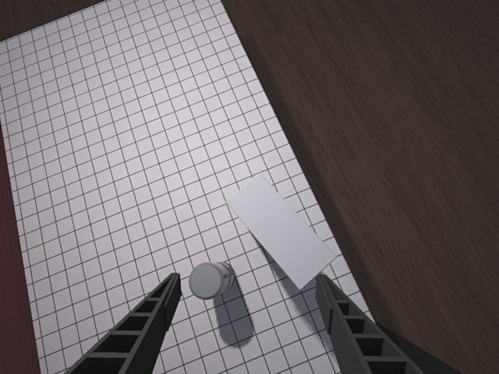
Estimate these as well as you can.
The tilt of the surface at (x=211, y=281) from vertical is 90 degrees.
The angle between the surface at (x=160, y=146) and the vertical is 90 degrees.
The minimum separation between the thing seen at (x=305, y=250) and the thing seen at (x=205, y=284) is 71 mm.
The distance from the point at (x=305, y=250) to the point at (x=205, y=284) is 183 mm.
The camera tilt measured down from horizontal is 75 degrees.
